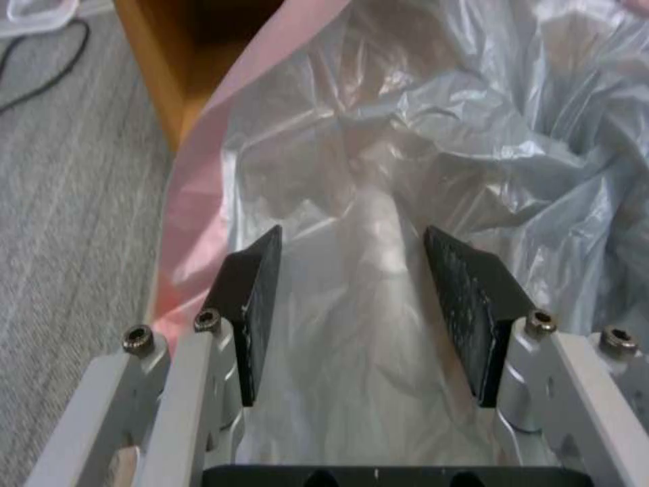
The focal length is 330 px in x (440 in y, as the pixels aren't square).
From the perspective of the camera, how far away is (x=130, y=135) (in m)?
0.572

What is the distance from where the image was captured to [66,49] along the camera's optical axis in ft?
2.311

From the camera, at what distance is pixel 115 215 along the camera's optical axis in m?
0.492

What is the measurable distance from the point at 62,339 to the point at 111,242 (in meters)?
0.114

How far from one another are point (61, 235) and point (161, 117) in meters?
0.216

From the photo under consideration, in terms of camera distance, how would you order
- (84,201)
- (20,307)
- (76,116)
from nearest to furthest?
(20,307) → (84,201) → (76,116)

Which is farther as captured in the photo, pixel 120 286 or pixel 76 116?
pixel 76 116

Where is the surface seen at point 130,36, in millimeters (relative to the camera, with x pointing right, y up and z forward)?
(-210, 168, 355)

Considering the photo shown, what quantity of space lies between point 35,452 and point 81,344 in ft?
0.298

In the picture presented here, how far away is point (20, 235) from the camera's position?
478 mm

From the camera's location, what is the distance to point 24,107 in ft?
2.023

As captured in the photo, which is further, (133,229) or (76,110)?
(76,110)

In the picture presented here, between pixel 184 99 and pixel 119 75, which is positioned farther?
pixel 119 75

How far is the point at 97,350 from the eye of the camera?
0.396 meters

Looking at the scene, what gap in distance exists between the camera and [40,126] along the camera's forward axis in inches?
23.25

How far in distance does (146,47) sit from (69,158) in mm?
295

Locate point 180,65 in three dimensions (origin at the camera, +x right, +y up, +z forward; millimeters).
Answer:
(-211, 194, 479)

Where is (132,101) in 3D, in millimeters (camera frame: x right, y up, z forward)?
(-362, 199, 617)

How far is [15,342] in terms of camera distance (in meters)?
0.402

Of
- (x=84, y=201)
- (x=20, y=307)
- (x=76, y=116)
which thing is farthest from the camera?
(x=76, y=116)

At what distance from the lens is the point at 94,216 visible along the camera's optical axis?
492mm

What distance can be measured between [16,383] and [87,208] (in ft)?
0.660

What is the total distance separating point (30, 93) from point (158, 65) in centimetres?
44.0
